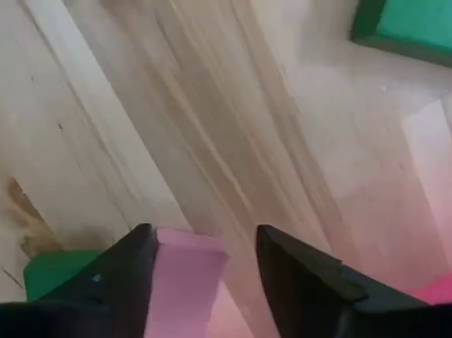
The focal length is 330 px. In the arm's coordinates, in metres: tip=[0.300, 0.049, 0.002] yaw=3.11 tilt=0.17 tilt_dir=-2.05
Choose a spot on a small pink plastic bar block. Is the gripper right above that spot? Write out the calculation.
Small pink plastic bar block: at (181, 292)
Spot straight below the gripper: (209, 226)
Error right in the image ≈ -0.010 m
Error up in the image ≈ -0.020 m
Image right, in the arm's axes = (cos(yaw), sin(yaw)) = (cos(3.11), sin(3.11)) = (-1.000, 0.032)
Image up, in the arm's axes = (-sin(yaw), cos(yaw)) = (-0.032, -1.000)
Move = error right · image right + error up · image up = -0.010 · (-1.000, 0.032) + (-0.020) · (-0.032, -1.000) = (0.011, 0.020) m
Target = tip + move = (0.300, 0.049) + (0.011, 0.020) = (0.311, 0.069) m
Distance to move = √(0.011² + 0.020²) = 0.023 m
Lined up (within 0.02 m)? 0.023 ≥ 0.02, so no
